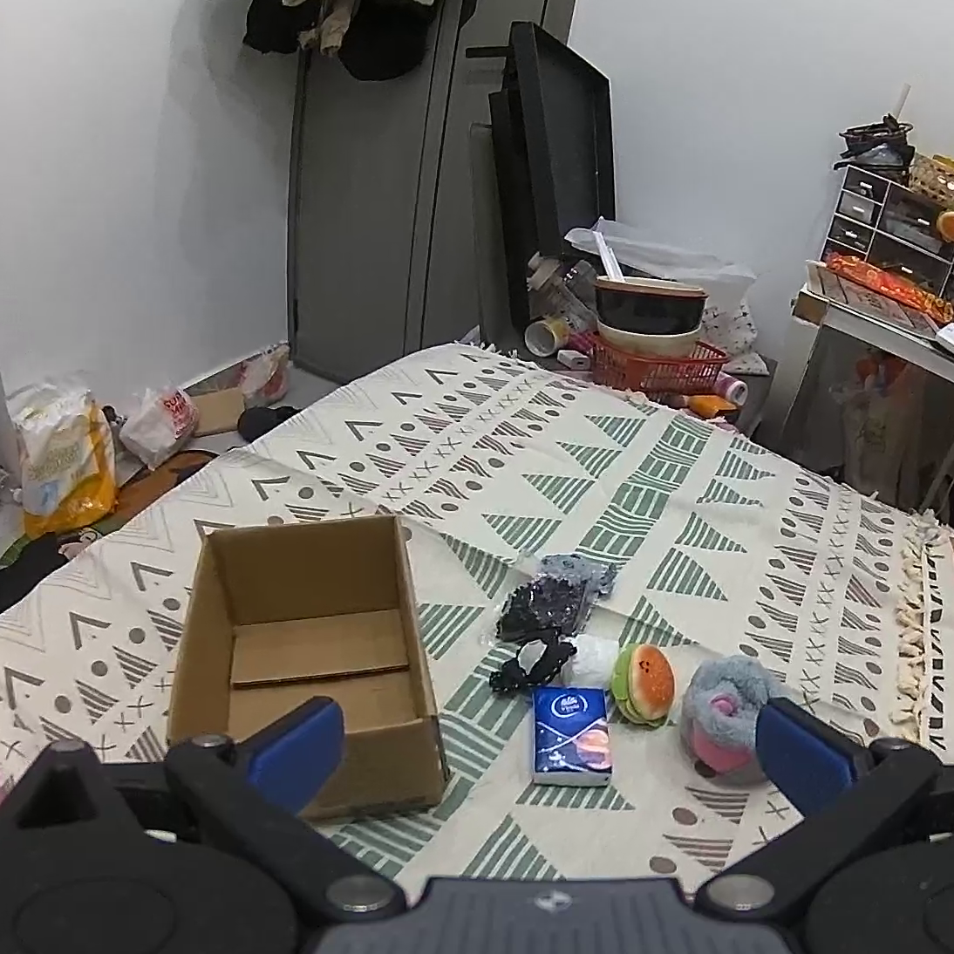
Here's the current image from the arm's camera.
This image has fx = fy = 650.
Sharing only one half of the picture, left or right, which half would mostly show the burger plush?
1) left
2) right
2
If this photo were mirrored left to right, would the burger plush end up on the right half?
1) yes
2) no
2
